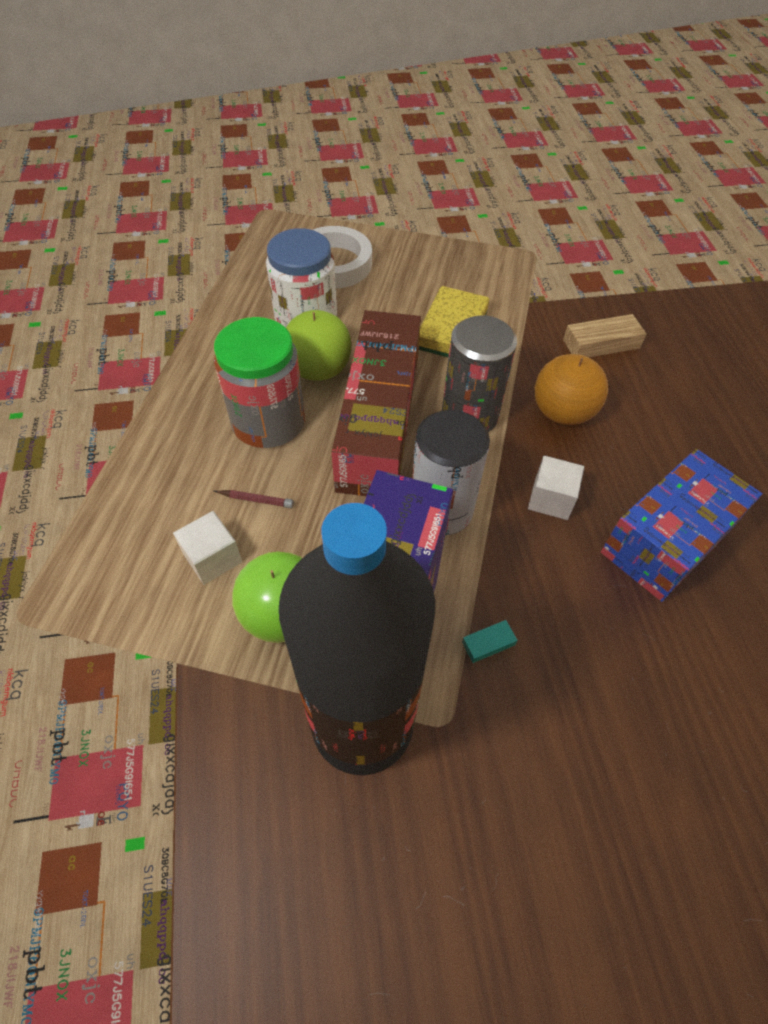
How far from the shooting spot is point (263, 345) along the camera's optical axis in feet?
2.10

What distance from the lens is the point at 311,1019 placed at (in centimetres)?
44.6

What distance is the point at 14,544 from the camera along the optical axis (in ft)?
4.74

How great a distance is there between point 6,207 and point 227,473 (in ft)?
6.74

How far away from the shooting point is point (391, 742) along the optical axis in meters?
0.47

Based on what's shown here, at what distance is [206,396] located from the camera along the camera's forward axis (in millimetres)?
763

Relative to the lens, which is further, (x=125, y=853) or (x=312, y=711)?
(x=125, y=853)

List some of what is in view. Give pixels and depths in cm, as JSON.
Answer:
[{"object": "can", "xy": [452, 460], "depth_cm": 56.2}, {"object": "block", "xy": [556, 487], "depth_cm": 64.7}]

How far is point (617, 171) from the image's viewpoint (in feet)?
7.65

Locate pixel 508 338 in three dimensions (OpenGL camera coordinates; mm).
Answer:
(124, 173, -648)

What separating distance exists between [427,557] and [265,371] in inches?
10.83

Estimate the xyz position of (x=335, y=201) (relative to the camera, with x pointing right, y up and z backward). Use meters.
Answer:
(-0.164, 1.053, -2.202)

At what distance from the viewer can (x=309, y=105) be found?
2.57m

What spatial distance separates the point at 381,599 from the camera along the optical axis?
320 millimetres

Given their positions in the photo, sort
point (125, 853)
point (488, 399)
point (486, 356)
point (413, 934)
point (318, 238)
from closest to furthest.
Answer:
point (413, 934) < point (486, 356) < point (488, 399) < point (318, 238) < point (125, 853)

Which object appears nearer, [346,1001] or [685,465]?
[346,1001]

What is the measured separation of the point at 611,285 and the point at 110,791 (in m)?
1.86

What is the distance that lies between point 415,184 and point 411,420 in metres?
1.84
